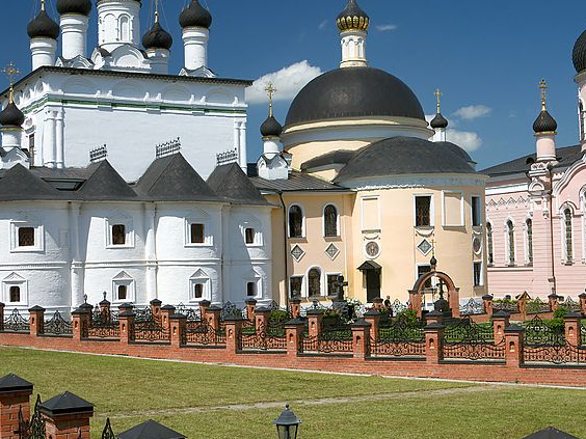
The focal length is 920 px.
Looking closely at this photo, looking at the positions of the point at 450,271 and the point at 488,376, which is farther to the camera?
the point at 450,271

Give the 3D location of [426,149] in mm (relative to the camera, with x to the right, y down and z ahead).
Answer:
(5636, -2940, 38579)

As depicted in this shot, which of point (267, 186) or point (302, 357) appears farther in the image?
point (267, 186)

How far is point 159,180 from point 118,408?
18572 mm

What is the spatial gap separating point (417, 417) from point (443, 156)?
24.8 metres

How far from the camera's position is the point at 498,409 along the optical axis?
15.3 meters

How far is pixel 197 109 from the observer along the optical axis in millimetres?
38421

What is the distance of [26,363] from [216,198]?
12536mm

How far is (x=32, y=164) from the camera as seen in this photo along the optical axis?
3711cm

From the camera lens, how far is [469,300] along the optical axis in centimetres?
3754

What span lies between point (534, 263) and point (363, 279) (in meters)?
12.3

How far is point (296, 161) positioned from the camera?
4484 cm

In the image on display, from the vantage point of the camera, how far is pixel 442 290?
3652 centimetres

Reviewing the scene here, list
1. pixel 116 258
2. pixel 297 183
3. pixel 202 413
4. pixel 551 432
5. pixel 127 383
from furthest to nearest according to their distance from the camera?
pixel 297 183 → pixel 116 258 → pixel 127 383 → pixel 202 413 → pixel 551 432

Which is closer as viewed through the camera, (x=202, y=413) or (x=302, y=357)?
(x=202, y=413)

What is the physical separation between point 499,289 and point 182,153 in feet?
66.9

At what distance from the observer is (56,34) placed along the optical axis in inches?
1518

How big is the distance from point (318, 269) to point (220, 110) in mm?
7836

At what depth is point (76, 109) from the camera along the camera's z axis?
36072 mm

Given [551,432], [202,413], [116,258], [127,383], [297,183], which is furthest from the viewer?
[297,183]

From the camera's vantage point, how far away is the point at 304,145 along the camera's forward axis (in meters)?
44.5

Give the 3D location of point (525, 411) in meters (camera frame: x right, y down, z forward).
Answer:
(3.82, 3.17, 15.03)

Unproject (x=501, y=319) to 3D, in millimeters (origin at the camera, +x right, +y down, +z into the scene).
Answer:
(4759, 2283, 20842)
